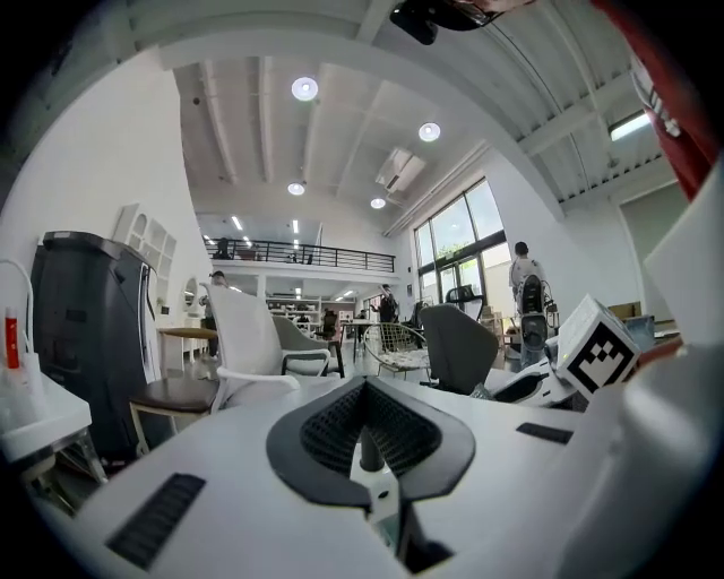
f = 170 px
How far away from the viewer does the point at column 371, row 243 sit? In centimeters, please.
633.9 cm
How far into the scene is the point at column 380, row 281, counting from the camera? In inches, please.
242.7 in
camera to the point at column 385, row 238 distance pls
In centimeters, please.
660.5 cm
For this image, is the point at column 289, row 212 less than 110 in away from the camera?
no
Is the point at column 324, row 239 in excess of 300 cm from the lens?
yes
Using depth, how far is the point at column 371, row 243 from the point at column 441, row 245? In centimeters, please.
256.5 cm
